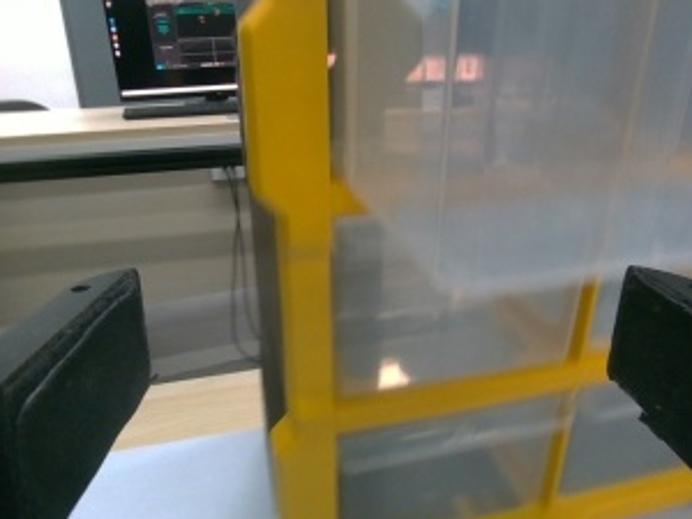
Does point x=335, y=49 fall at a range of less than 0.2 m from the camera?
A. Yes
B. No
A.
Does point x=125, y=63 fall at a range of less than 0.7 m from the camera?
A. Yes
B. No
B.
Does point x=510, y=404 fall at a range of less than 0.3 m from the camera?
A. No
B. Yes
B.
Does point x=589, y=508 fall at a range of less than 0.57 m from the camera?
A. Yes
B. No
A.
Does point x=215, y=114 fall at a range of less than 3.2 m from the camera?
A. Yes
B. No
A.
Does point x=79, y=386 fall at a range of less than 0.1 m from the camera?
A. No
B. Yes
B.
